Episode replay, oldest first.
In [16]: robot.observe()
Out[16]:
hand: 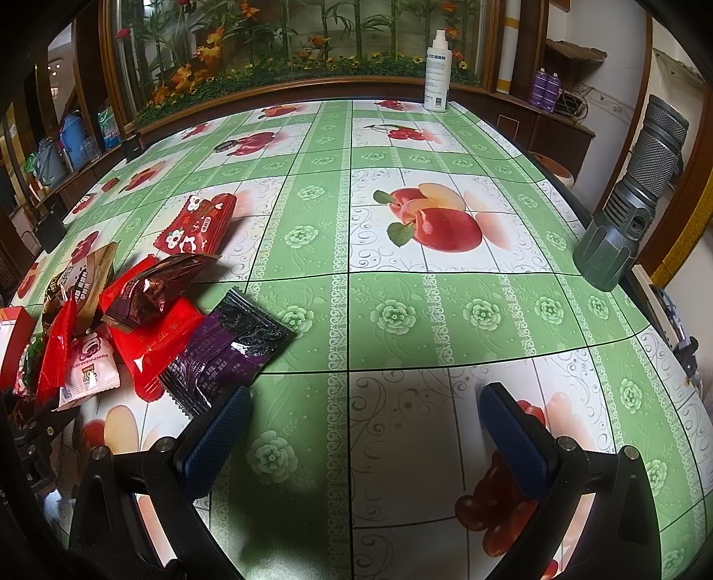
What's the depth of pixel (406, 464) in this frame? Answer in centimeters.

9.7 centimeters

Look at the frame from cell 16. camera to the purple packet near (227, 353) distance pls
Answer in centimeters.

11.3 centimeters

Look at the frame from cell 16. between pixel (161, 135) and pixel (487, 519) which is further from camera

pixel (161, 135)

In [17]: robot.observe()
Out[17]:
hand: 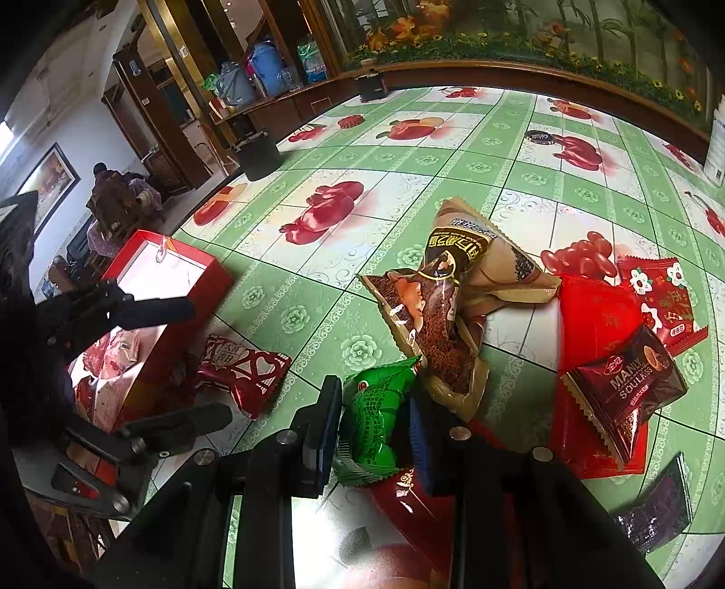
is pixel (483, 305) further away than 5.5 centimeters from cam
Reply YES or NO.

YES

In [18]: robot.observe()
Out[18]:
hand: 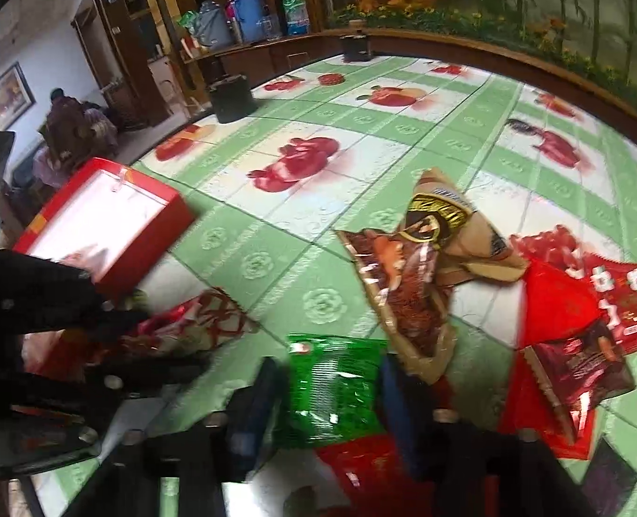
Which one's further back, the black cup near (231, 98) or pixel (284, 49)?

pixel (284, 49)

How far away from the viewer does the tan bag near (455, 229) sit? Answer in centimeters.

11.3 centimeters

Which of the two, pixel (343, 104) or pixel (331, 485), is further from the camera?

pixel (343, 104)

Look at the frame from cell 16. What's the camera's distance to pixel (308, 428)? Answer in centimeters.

10.6 centimeters

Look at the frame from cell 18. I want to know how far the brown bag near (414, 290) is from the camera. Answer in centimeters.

11.0 centimeters

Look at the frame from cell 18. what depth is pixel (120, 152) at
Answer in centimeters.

275.4 centimeters

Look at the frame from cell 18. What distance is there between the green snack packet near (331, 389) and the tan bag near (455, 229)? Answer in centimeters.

8.4 centimeters

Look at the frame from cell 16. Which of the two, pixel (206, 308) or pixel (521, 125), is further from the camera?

pixel (521, 125)

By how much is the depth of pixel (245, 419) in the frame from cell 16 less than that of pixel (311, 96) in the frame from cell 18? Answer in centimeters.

25.2 centimeters

